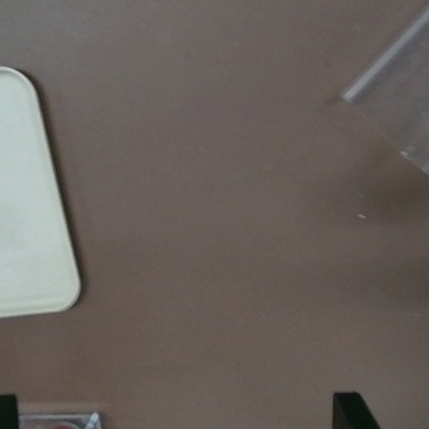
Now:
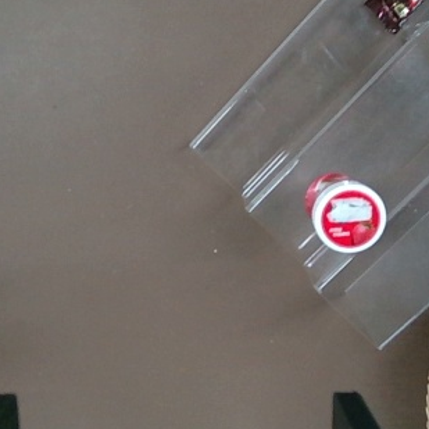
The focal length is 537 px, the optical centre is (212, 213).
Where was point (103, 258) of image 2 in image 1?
[237, 224]
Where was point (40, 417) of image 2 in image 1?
[163, 390]
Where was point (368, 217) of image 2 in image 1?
out of view
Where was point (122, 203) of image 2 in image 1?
[261, 163]
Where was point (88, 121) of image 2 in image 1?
[225, 72]
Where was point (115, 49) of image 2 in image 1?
out of view
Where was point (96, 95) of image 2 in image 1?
[236, 42]
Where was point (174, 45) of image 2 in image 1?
out of view
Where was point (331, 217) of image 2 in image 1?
out of view
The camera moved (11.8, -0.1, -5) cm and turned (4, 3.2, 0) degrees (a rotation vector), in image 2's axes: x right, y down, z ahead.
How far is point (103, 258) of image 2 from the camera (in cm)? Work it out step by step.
Match in image 1: (237, 224)
Lens distortion: small
With the camera's turn undone = (237, 224) rotated by (-4, -3.2, 0) degrees = (207, 262)
Disparity in x = 207 − 103 = 104 px
Pixels from centre = 207 − 212 = -5 px
Depth = (focal length × move right − pixels from centre × move ahead) ÷ disparity = (537 × 11.8 − (-5) × (-5)) ÷ 104 = (6336.6 − 25) ÷ 104 = 6311.6 ÷ 104 = 60.7 cm
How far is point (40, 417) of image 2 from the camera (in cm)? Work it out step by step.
Match in image 1: (163, 390)
Lens distortion: small
With the camera's turn undone = (163, 390) rotated by (-4, -3.2, 0) degrees = (131, 434)
Disparity in x = 131 − 40 = 91 px
Pixels from centre = 131 − 212 = -81 px
Depth = (focal length × move right − pixels from centre × move ahead) ÷ disparity = (537 × 11.8 − (-81) × (-5)) ÷ 91 = (6336.6 − 405) ÷ 91 = 5931.6 ÷ 91 = 65.2 cm
